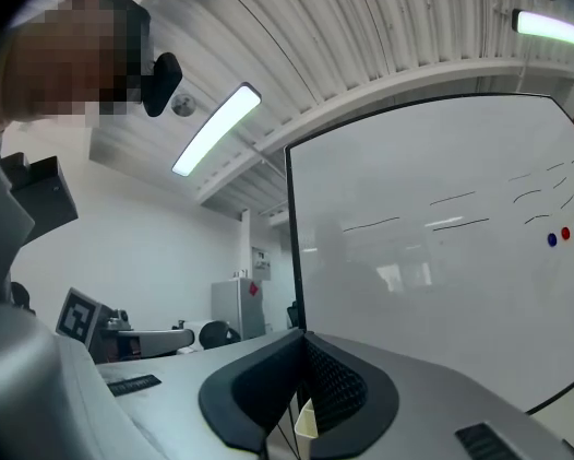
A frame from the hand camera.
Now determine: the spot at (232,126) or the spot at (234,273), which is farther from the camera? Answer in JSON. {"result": "spot at (234,273)"}
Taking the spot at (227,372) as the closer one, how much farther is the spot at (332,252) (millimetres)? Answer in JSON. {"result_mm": 323}
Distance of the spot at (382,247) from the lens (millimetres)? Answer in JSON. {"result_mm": 326}
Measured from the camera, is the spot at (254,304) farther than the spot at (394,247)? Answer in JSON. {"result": true}
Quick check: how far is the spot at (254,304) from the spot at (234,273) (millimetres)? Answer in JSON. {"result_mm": 878}
